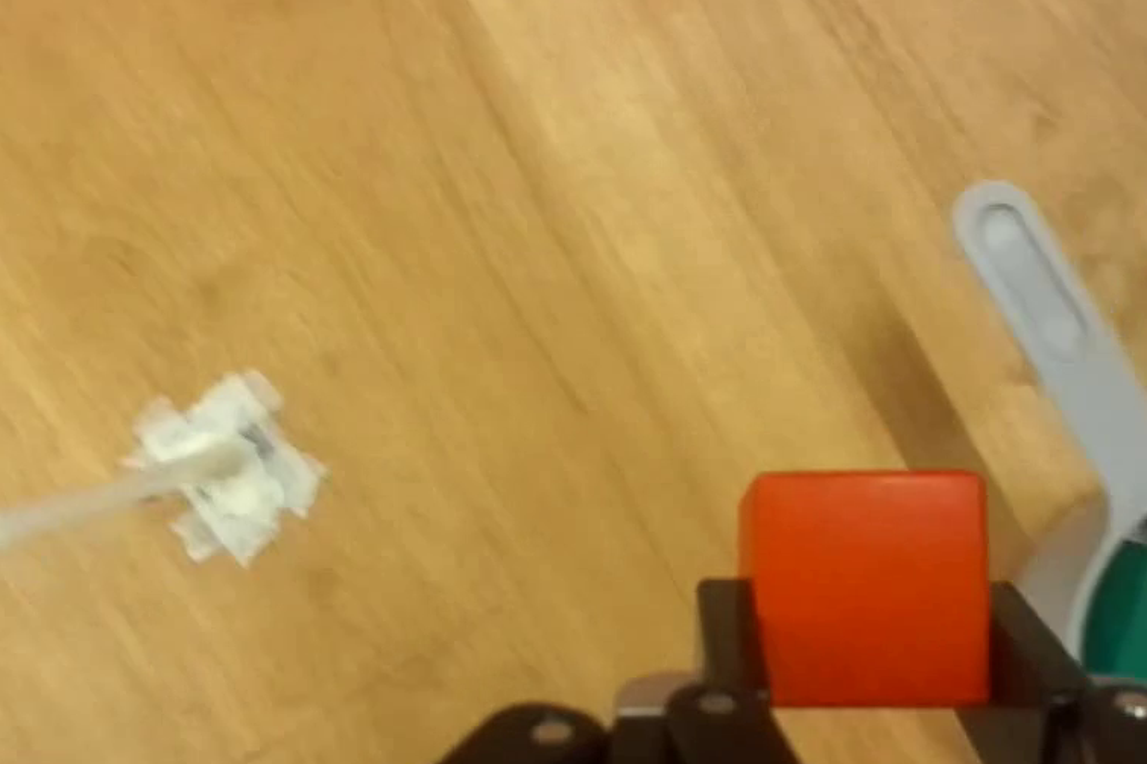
Can the hand, opened 2 centimetres, get around the red-orange block seen at column 871, row 580? Reply YES or NO. NO.
Which is nearest the camera out of the red-orange block seen at column 871, row 580 and the dark green block seen at column 1146, row 614? Reply in plain English. Out of the red-orange block seen at column 871, row 580 and the dark green block seen at column 1146, row 614, closest to the camera is the red-orange block.
